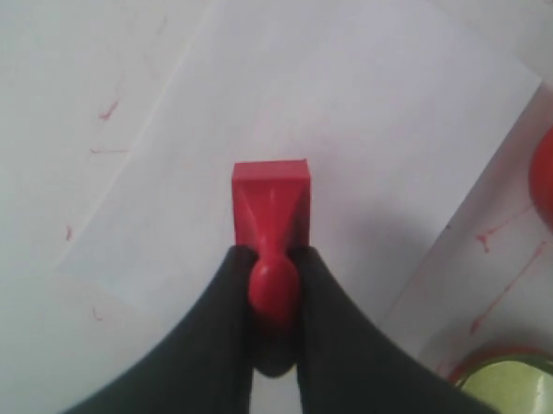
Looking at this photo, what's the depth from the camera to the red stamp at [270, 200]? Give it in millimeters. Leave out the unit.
112
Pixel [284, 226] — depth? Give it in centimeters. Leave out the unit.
10.9
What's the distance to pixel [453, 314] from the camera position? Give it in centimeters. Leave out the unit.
17.1
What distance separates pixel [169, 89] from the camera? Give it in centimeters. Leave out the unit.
15.0
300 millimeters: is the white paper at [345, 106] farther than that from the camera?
No
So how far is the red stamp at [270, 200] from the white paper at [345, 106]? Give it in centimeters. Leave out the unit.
5.5
